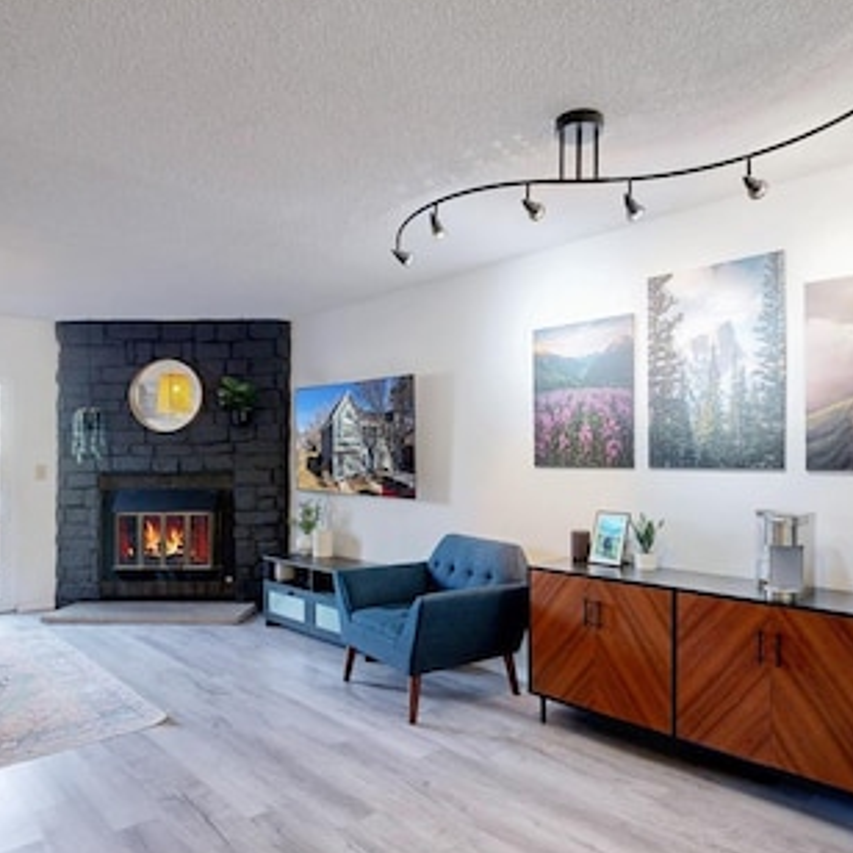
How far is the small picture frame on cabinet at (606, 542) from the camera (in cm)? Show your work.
Edges: (609, 510), (609, 567)
True size ~ 28.4 cm
Size in pixels = 567 - 510 = 57 px
Focal length ~ 700 px
Distance = focal length * true size / size in pixels = 700 * 28.4 / 57 = 348.8 cm
